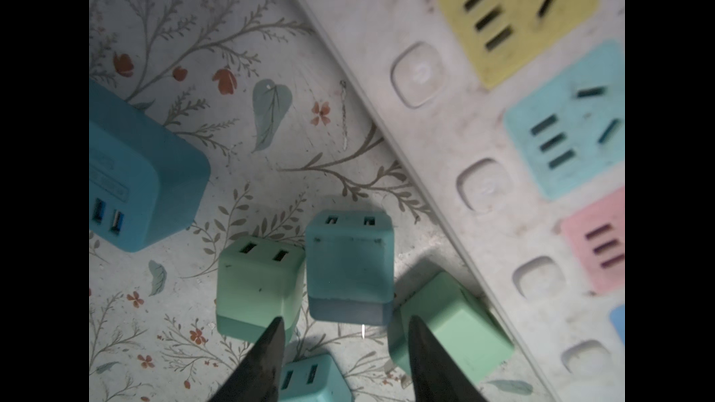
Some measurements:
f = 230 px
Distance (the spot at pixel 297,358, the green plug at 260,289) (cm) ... 7.5
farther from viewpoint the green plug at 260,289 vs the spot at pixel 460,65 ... green plug at 260,289
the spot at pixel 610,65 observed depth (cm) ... 7.0
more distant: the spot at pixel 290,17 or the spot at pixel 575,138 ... spot at pixel 290,17
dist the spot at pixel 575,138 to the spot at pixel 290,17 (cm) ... 11.7
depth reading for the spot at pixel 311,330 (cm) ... 14.5
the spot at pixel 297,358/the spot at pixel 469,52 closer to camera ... spot at pixel 469,52
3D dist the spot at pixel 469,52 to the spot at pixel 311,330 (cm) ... 15.6
